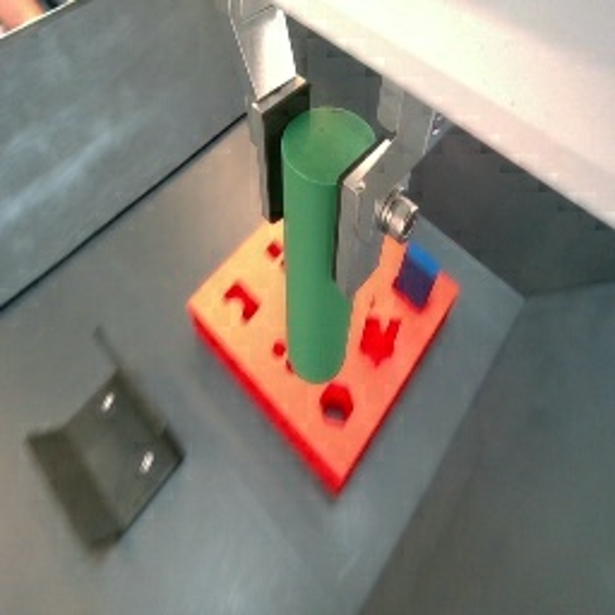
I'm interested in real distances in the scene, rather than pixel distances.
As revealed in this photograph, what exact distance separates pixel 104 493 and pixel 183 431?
9.0cm

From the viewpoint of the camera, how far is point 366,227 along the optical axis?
11.4 cm

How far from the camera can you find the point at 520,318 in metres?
0.48

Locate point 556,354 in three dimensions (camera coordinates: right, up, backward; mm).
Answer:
(280, -39, -406)

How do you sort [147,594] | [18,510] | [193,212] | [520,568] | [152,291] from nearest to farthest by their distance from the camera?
[520,568] < [147,594] < [18,510] < [152,291] < [193,212]

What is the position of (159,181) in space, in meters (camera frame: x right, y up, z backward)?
(-0.219, 0.147, -0.580)

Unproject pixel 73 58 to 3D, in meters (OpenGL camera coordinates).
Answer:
(-0.317, 0.260, -0.518)

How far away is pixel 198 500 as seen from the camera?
1.283 feet

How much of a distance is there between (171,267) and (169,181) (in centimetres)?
13.0

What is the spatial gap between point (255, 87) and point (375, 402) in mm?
307

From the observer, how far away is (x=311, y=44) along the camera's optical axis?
598 mm

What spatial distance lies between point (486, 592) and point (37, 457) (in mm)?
421

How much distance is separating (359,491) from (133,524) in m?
0.23

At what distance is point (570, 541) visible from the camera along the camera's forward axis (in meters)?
0.28

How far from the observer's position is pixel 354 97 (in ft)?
1.90

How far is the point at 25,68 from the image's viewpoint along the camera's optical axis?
0.49 m

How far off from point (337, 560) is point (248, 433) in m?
0.14

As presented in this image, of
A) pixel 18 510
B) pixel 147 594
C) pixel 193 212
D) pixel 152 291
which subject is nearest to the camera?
pixel 147 594

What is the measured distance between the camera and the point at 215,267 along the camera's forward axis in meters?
0.52

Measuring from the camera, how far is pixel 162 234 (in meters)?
0.54

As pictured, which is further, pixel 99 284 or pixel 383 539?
pixel 99 284

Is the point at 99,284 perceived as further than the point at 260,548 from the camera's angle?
Yes

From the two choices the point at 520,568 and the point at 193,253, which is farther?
the point at 193,253
